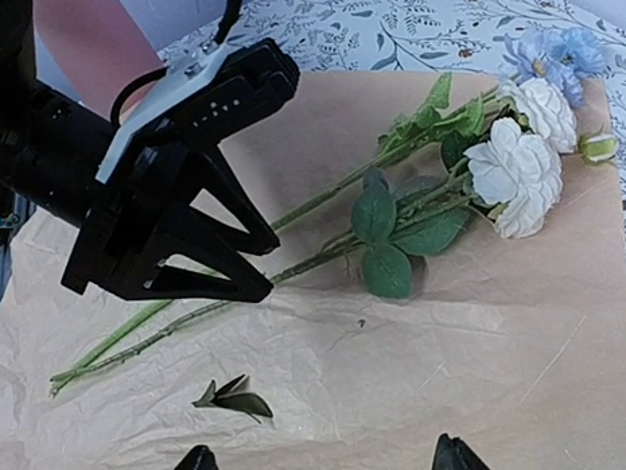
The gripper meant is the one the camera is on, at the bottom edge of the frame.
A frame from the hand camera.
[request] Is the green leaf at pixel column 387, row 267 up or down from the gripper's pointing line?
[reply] down
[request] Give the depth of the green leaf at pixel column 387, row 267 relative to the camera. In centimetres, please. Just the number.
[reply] 30.0
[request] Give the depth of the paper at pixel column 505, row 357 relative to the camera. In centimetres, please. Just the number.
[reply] 24.9
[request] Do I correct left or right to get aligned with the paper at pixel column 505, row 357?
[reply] right
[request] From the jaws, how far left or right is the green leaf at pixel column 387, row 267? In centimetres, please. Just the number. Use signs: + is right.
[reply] +4.3
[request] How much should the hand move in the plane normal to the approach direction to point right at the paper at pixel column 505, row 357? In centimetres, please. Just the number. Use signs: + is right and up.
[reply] [+10.8, -8.7]
